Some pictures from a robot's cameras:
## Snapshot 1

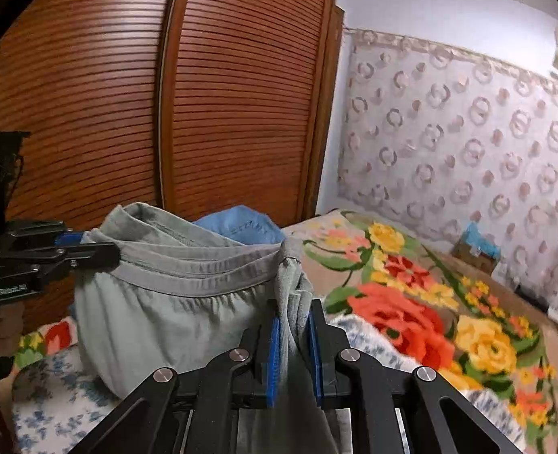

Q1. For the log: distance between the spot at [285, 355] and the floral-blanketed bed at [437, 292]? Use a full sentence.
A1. The 3D distance between the spot at [285, 355] and the floral-blanketed bed at [437, 292] comes to 91.6 centimetres.

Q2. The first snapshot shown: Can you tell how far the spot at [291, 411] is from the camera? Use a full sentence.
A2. The estimated depth of the spot at [291, 411] from the camera is 9.4 centimetres.

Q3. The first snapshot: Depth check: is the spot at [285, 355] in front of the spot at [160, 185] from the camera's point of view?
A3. Yes

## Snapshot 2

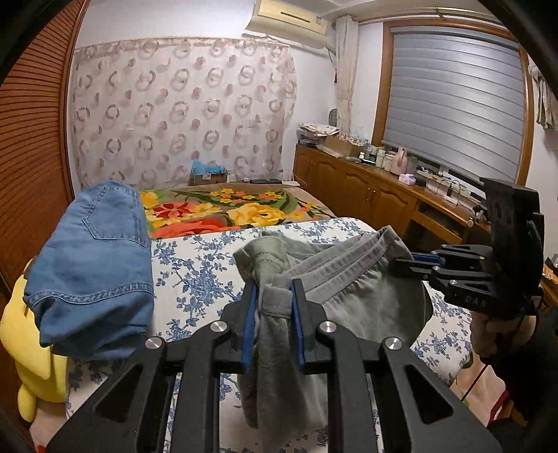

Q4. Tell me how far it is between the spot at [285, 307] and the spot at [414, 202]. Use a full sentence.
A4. The vector from the spot at [285, 307] to the spot at [414, 202] has a length of 144.4 centimetres.

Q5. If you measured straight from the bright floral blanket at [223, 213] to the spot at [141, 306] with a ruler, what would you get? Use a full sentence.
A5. Between the bright floral blanket at [223, 213] and the spot at [141, 306], the distance is 95.3 centimetres.

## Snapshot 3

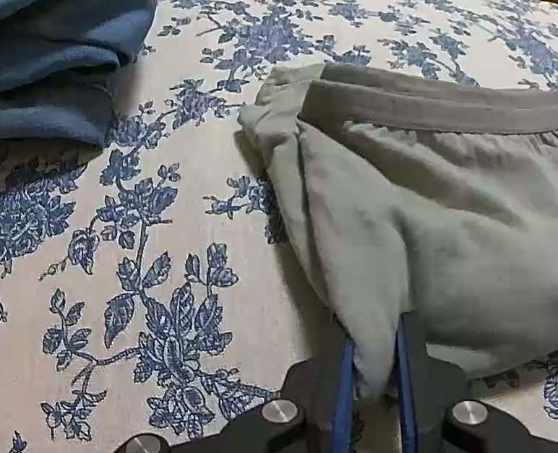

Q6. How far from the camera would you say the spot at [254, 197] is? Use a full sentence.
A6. From the lens, the spot at [254, 197] is about 17.7 centimetres away.

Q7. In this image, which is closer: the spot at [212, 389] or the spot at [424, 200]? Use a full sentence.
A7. Out of the spot at [212, 389] and the spot at [424, 200], closest to the camera is the spot at [212, 389].

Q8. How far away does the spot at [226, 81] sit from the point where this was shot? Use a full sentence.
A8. Looking through the camera, the spot at [226, 81] is about 23.6 centimetres away.

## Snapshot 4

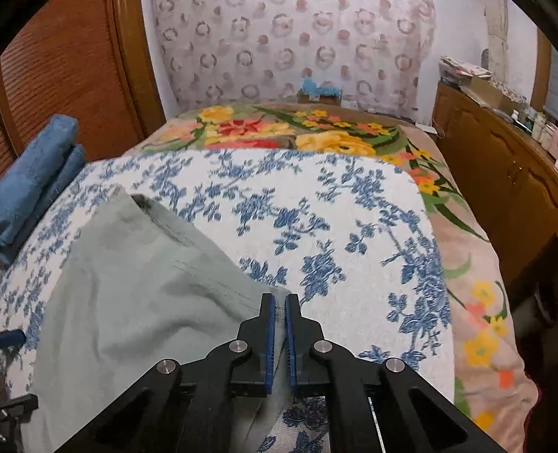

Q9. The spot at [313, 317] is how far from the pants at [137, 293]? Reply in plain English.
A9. Straight-line distance, the pants at [137, 293] to the spot at [313, 317]: 11.8 centimetres.

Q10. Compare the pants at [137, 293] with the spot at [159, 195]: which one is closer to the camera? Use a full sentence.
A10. Out of the pants at [137, 293] and the spot at [159, 195], closest to the camera is the pants at [137, 293].

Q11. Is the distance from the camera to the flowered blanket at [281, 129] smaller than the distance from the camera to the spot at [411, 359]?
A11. No

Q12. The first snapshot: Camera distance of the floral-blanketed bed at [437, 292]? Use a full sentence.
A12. The floral-blanketed bed at [437, 292] appears at a camera distance of 78.2 centimetres.

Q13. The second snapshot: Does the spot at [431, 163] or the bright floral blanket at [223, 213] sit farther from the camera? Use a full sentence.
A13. Between the spot at [431, 163] and the bright floral blanket at [223, 213], the more distant from the lens is the spot at [431, 163].

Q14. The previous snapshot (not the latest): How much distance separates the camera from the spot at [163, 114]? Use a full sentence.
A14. Looking through the camera, the spot at [163, 114] is about 21.4 centimetres away.

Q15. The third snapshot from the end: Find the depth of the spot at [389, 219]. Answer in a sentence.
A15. The camera's distance to the spot at [389, 219] comes out to 138.6 centimetres.

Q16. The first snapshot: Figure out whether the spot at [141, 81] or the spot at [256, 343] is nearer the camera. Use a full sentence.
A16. In the comparison between the spot at [256, 343] and the spot at [141, 81], the closer to the camera is the spot at [256, 343].

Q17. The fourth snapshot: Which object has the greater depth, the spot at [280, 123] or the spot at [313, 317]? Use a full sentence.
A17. Of the spot at [280, 123] and the spot at [313, 317], the more distant from the viewpoint is the spot at [280, 123].

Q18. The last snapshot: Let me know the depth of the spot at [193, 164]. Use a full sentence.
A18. Along the camera's viewing axis, the spot at [193, 164] is 26.6 centimetres out.

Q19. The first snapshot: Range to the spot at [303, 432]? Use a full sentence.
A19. Looking through the camera, the spot at [303, 432] is about 8.9 centimetres away.

